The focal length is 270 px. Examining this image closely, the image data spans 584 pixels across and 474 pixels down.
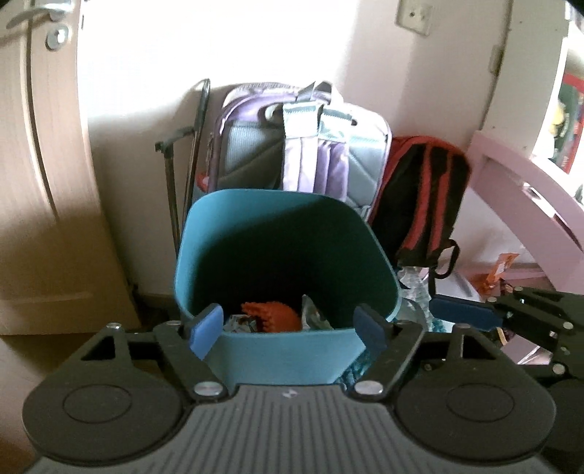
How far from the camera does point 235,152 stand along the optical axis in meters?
0.39

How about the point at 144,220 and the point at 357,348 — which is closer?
the point at 357,348

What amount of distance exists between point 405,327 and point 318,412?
0.06 meters

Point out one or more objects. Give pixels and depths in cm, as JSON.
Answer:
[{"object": "black stand", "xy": [171, 183], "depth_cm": 54.6}, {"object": "red bag", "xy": [419, 197], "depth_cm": 60.1}, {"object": "purple bag", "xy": [302, 145], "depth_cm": 38.3}]

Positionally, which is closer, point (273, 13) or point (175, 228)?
point (273, 13)

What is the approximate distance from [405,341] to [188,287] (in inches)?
9.99

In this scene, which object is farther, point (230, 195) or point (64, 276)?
point (64, 276)

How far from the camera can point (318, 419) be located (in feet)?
0.16

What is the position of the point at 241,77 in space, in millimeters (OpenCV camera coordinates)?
(-100, -355, 492)

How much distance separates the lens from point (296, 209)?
1.310ft

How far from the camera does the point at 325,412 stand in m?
0.05

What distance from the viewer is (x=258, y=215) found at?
395 mm

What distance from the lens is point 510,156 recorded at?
459 millimetres

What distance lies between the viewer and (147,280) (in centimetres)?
84.0

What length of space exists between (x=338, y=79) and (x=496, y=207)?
0.50 meters

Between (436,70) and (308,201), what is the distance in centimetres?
49.0

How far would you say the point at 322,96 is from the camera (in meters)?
0.35

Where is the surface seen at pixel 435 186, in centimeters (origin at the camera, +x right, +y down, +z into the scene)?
(36.1, -14.8, 59.9)
